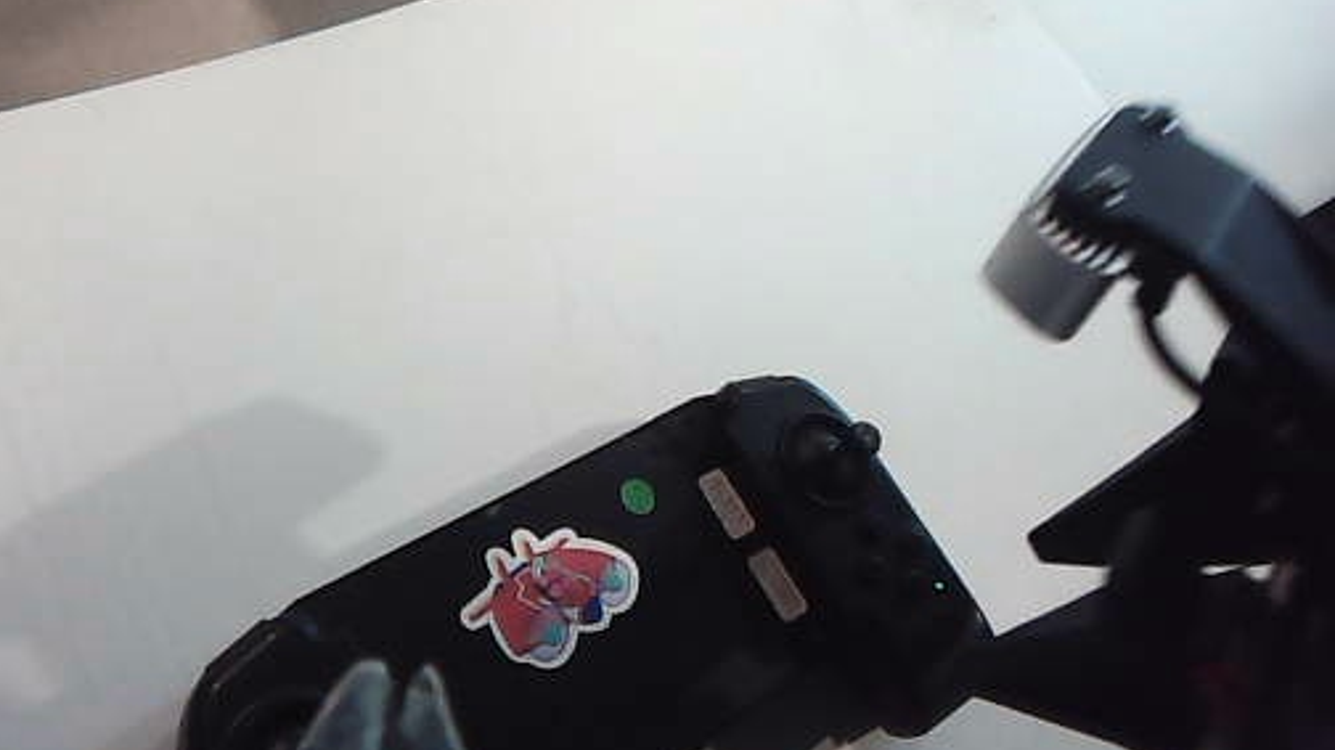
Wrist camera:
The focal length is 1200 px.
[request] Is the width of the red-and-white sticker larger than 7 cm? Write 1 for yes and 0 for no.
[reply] 0
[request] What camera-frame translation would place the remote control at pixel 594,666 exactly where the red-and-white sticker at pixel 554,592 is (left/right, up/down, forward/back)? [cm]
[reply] left: 1.0, up: 1.7, forward: 0.7
